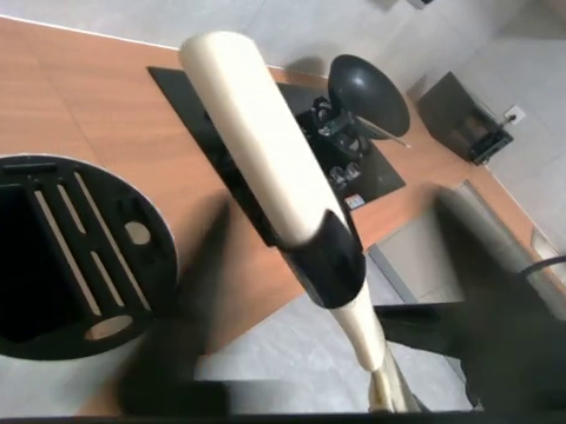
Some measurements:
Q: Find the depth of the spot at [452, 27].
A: around 131.7 cm
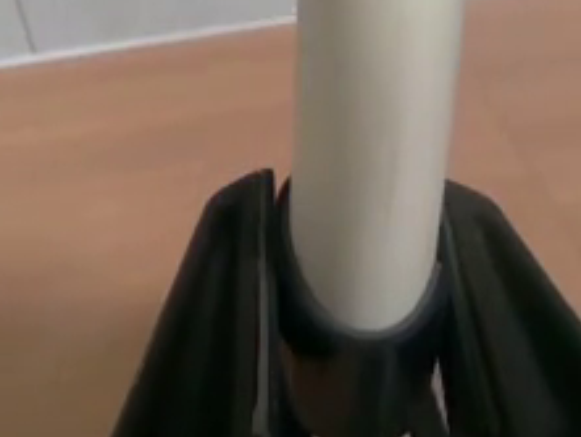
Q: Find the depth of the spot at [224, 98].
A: around 57.5 cm
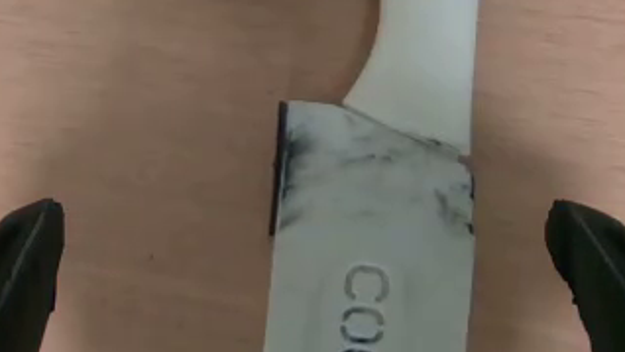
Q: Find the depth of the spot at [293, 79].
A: around 16.1 cm
